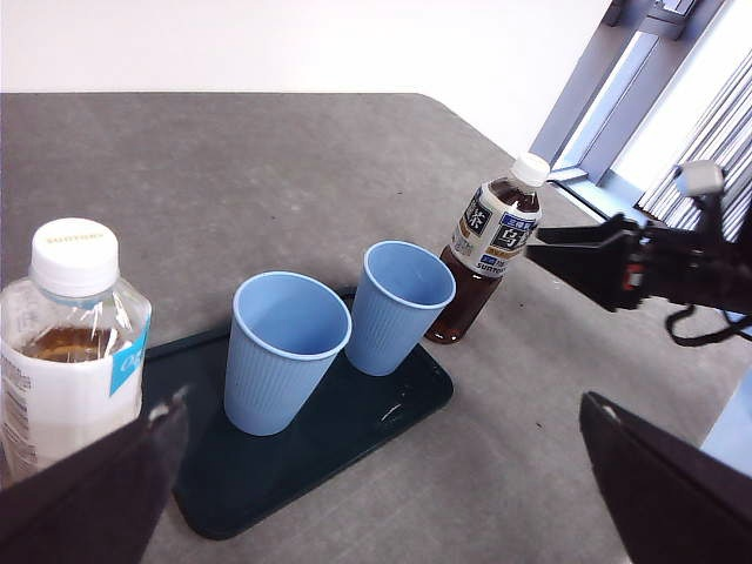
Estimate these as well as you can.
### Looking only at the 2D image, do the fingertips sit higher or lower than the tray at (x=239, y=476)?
higher

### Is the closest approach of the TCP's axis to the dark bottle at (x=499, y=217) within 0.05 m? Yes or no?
no

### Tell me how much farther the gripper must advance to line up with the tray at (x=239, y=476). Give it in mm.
205 mm

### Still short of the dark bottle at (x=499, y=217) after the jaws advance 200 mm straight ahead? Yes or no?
yes

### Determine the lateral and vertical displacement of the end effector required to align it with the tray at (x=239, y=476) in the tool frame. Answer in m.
left 0.105 m, down 0.193 m

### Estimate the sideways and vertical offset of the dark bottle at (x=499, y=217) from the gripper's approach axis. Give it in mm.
right 99 mm, down 39 mm

